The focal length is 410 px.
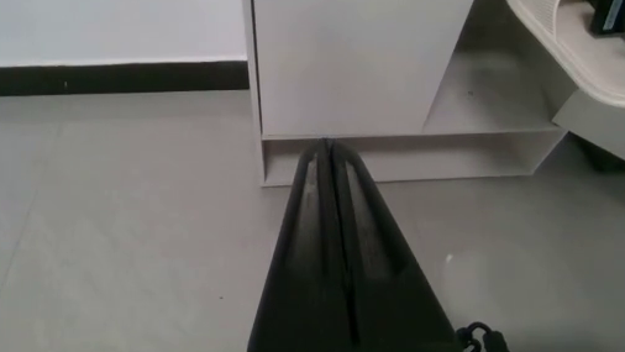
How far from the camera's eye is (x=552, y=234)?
638 mm

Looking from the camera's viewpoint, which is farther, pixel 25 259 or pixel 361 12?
pixel 25 259

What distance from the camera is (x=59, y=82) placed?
2.248ft

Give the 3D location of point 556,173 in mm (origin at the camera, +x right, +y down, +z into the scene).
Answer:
(417, -5, 703)

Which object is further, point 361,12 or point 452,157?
point 452,157

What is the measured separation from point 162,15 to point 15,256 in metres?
0.418

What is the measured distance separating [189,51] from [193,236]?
1.053 feet

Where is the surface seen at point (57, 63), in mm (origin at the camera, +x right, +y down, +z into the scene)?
(-439, -193, 666)

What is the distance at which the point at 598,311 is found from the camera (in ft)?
1.892

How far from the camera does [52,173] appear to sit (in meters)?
0.624

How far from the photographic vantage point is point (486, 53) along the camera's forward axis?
649 millimetres

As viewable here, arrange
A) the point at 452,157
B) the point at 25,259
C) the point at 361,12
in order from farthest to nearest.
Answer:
1. the point at 452,157
2. the point at 25,259
3. the point at 361,12

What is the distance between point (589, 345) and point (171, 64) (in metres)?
0.759

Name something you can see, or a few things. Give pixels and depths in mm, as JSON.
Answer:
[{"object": "slippers", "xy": [610, 61], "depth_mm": 330}]

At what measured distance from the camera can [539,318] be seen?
564 millimetres

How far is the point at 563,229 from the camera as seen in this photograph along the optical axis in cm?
64.5

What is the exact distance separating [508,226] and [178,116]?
22.71 inches

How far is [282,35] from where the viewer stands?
0.415 meters
